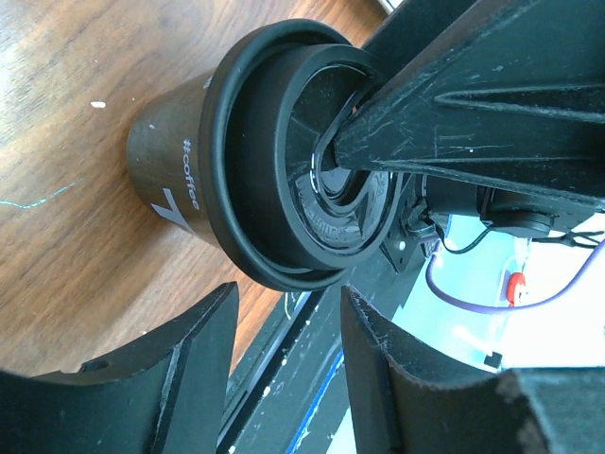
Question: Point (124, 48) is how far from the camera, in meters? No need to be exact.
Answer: 0.16

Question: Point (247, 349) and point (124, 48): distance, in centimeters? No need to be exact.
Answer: 19

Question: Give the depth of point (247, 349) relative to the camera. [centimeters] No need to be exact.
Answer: 25

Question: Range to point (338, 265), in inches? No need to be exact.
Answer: 5

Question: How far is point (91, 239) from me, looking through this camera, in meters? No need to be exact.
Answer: 0.16

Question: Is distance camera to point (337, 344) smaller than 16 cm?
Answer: No

